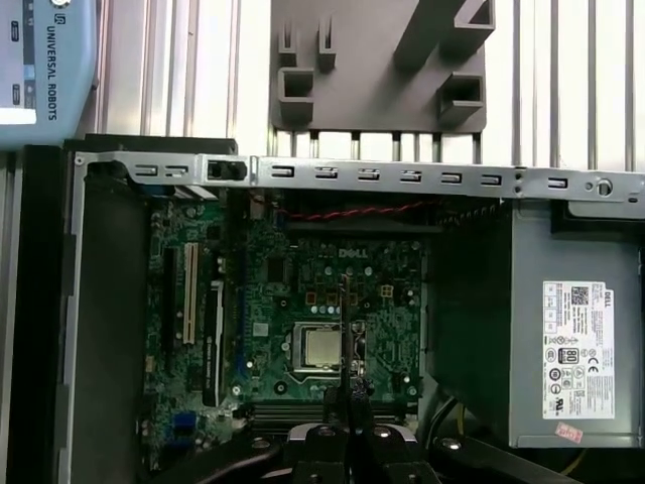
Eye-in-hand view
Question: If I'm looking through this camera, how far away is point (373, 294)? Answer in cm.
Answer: 36.2 cm

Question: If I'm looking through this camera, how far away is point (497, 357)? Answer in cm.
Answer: 23.8 cm

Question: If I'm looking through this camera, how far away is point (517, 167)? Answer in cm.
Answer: 21.2 cm

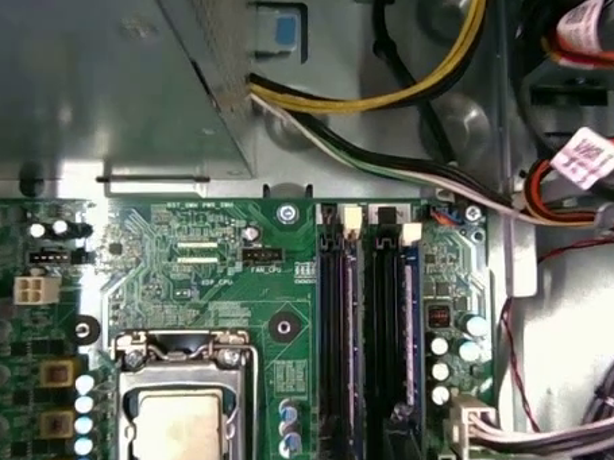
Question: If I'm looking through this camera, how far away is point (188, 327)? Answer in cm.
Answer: 20.4 cm

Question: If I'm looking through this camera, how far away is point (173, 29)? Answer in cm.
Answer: 8.0 cm

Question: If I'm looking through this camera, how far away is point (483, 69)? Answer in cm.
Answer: 22.3 cm

